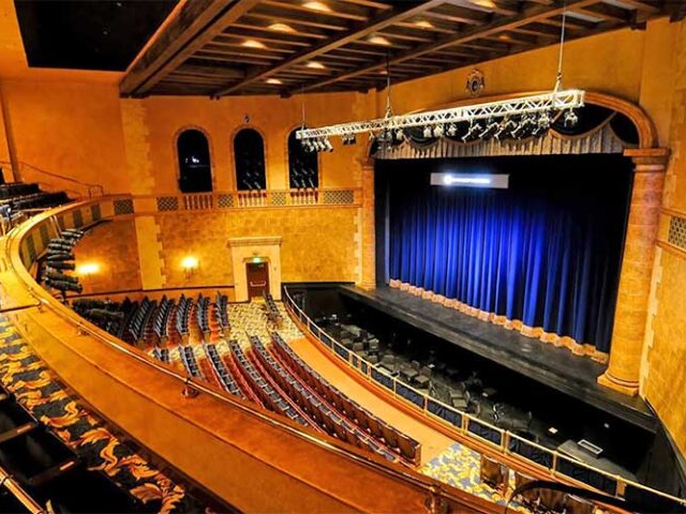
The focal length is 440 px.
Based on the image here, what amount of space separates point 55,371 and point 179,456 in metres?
1.65

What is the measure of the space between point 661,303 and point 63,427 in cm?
773

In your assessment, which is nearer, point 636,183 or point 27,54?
point 636,183

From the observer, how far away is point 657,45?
679cm

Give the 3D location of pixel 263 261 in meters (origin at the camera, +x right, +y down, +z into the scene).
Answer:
(-2.51, 0.15, 13.79)

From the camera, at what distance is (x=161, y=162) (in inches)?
509

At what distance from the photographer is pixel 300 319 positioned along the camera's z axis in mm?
12473

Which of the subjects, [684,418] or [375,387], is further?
[375,387]

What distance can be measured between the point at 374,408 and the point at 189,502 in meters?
6.84

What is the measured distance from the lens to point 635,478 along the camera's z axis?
7.14 meters

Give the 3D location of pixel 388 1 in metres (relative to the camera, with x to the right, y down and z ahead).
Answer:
(0.59, -3.36, 5.90)

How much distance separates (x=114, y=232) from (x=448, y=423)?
10714 mm

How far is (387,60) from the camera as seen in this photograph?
28.8ft

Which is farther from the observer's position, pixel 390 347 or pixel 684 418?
pixel 390 347

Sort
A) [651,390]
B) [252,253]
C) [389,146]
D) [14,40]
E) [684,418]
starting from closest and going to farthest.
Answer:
[684,418] < [651,390] < [14,40] < [389,146] < [252,253]

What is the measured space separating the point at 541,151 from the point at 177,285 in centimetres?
1058

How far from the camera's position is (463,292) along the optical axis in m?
11.7

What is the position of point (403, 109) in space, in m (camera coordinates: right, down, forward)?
(1.54, -3.78, 11.53)

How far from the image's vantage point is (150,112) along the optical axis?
1262 cm

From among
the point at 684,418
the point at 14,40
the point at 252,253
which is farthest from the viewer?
the point at 252,253

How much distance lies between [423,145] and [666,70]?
496cm

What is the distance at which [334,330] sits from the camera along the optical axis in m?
13.0

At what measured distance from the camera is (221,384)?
7988mm
